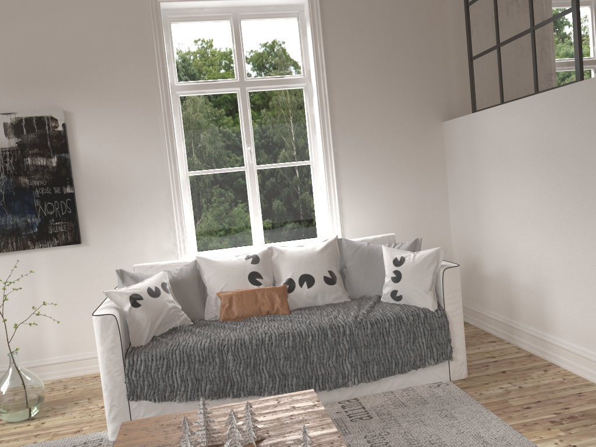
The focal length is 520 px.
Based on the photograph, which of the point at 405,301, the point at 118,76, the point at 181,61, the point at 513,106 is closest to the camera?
the point at 405,301

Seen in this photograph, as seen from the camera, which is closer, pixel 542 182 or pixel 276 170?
pixel 542 182

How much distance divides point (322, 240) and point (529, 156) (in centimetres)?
164

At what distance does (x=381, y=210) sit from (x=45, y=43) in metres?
2.62

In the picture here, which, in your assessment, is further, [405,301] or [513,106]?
[513,106]

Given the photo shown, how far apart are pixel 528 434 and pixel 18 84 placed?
11.8 ft

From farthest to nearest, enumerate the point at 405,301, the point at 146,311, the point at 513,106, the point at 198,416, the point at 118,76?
the point at 118,76
the point at 513,106
the point at 405,301
the point at 146,311
the point at 198,416

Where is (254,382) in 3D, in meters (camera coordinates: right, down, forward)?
(-0.22, 0.80, 2.61)

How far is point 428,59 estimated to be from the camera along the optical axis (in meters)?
3.94

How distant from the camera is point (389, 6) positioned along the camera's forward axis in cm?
386

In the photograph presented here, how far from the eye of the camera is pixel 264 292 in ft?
9.70

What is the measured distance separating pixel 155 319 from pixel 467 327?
2.27 metres

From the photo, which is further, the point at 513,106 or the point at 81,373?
the point at 81,373

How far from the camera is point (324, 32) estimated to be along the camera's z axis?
378 centimetres

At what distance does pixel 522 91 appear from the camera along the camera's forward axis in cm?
319

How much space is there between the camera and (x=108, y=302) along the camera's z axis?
2750 millimetres

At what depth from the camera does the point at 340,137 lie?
3.85 meters

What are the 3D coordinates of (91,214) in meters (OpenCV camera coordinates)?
(-1.42, -0.06, 3.55)

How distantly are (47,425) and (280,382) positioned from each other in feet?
4.31

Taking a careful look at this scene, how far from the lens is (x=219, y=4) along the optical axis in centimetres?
374

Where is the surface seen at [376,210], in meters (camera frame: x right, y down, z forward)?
(0.60, -0.10, 3.93)

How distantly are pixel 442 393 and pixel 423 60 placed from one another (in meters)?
2.47

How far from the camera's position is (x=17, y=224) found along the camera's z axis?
3.43m
